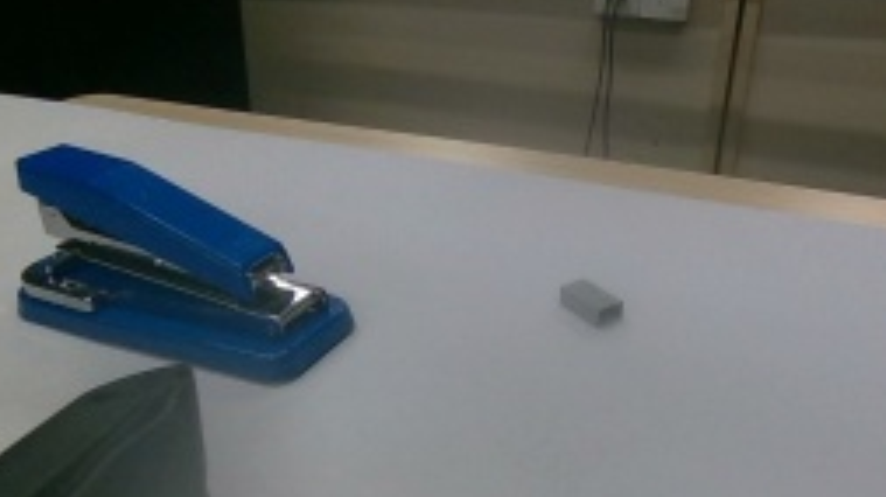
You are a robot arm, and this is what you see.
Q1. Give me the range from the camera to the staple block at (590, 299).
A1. around 298 mm

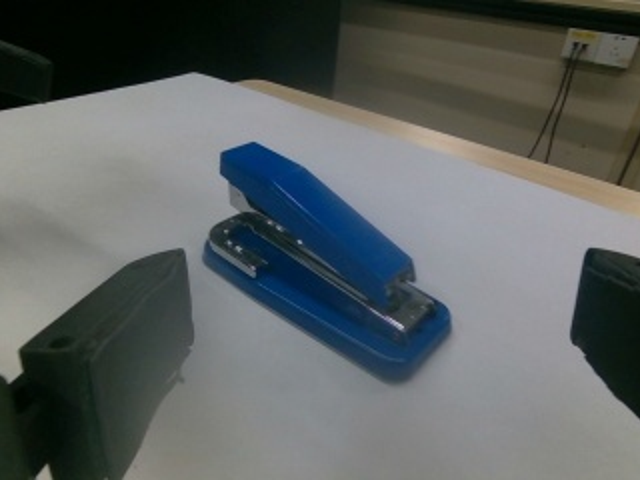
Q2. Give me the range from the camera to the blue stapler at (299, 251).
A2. around 207 mm

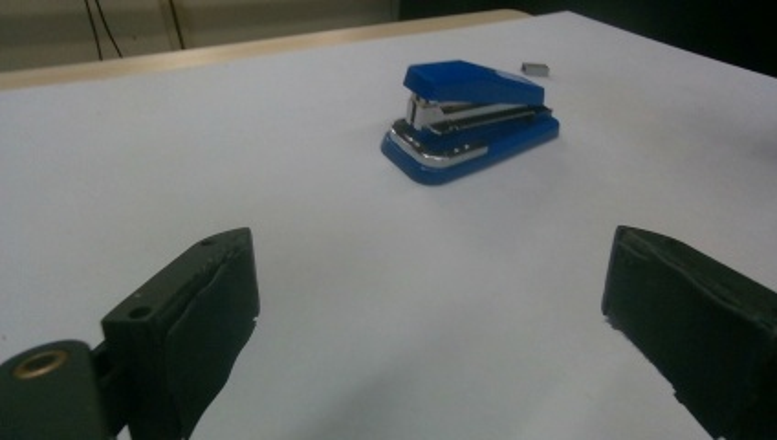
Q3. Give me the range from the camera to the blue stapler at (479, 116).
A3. around 255 mm

